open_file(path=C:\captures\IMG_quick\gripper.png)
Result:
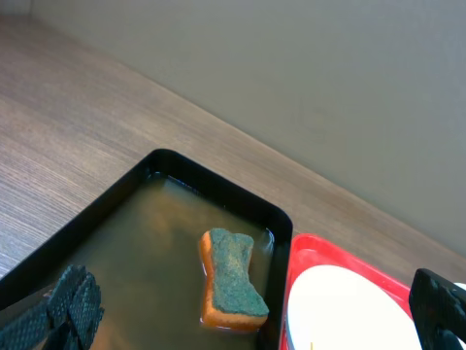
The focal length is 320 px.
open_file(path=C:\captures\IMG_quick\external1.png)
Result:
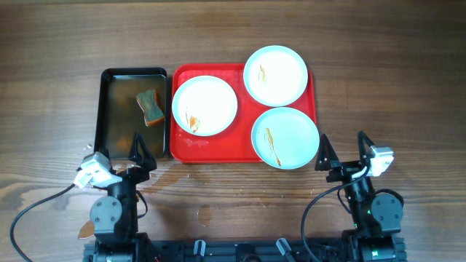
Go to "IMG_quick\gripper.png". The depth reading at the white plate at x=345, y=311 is 34.7 cm.
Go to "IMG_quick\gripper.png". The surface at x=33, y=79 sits 45.0 cm from the camera.
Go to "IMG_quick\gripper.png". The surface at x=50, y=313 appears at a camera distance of 7.8 cm.
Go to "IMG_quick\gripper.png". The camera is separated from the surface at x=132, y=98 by 53.2 cm.
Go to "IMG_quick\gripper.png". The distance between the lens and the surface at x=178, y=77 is 59.5 cm.
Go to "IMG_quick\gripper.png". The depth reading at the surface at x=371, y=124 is 55.3 cm.
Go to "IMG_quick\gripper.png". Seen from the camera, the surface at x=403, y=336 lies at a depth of 34.6 cm.
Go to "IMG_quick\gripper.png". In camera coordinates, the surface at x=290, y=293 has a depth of 32.4 cm.
